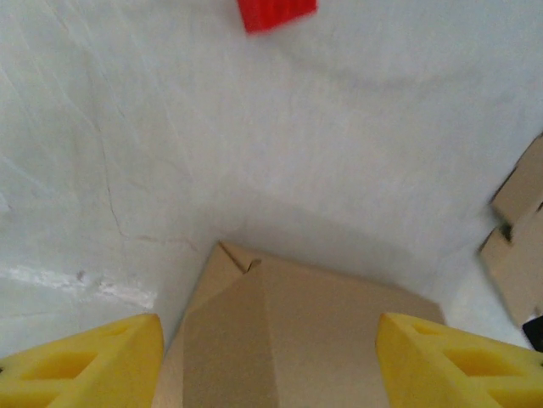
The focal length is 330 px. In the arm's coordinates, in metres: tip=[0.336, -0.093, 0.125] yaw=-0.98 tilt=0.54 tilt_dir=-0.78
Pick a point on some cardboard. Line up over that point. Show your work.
Cardboard: pixel (512, 252)
Going straight down, the gripper lands at: (167, 214)
Error right in the image ≈ 0.375 m
Error up in the image ≈ -0.118 m
Image right, in the arm's axes = (cos(yaw), sin(yaw)) = (cos(-0.98), sin(-0.98)) = (0.557, -0.830)
Image up, in the arm's axes = (-sin(yaw), cos(yaw)) = (0.830, 0.557)
Move = error right * image right + error up * image up = 0.375 * (0.557, -0.830) + (-0.118) * (0.830, 0.557) = (0.111, -0.377) m
New position = tip + move = (0.336, -0.093) + (0.111, -0.377) = (0.447, -0.470) m
Length of the move = sqrt(0.111^2 + (-0.377)^2) = 0.393 m
Lined up already (within 0.02 m)? 0.393 >= 0.02, so no
